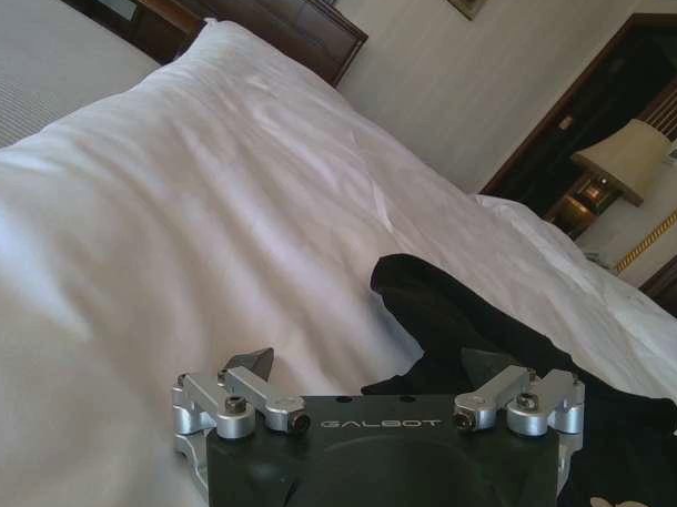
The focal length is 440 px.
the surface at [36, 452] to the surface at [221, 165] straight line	27.4 centimetres.
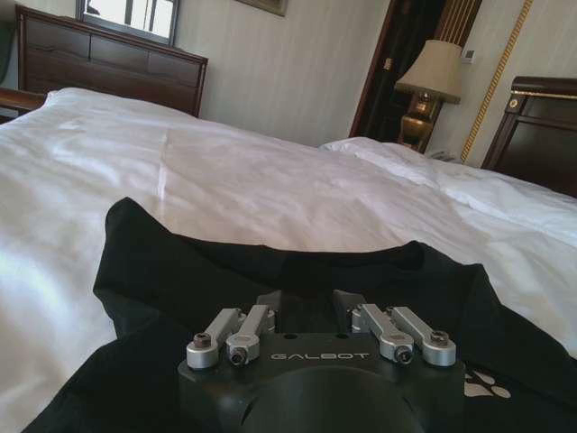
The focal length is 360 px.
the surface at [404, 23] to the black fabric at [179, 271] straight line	365.9 centimetres.
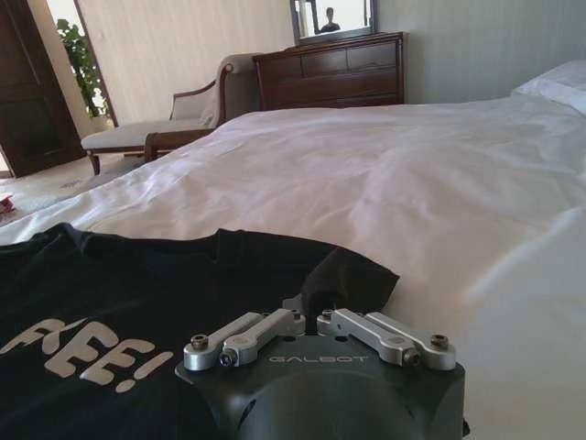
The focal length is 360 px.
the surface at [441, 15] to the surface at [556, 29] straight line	78.1 centimetres.
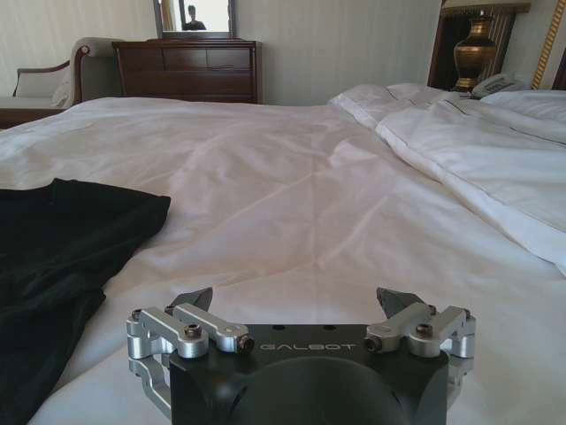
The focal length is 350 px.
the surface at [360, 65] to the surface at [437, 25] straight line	71.5 centimetres.
